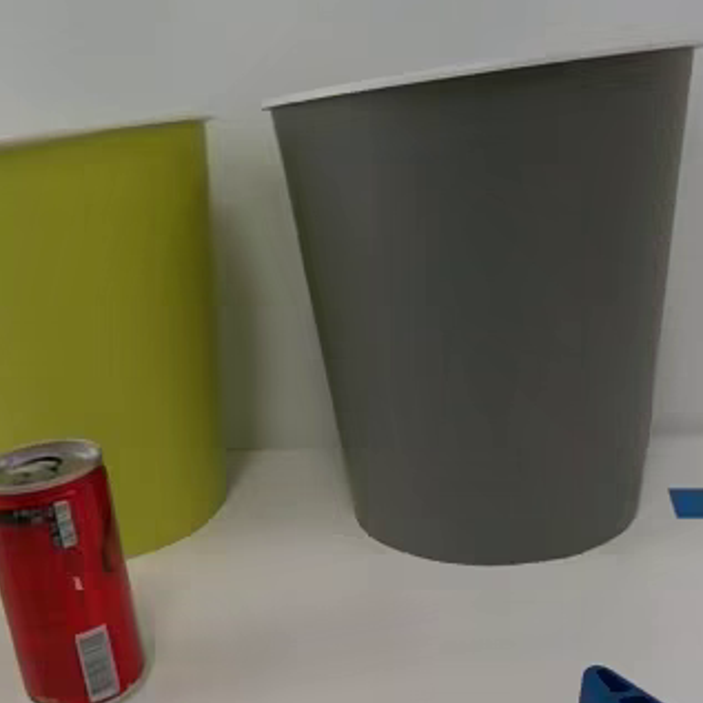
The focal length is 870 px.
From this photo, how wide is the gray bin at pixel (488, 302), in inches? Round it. 6 inches
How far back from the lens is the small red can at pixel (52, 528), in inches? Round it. 13 inches
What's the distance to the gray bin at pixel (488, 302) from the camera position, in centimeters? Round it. 38 centimeters
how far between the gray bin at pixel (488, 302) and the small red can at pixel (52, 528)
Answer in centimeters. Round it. 21 centimeters
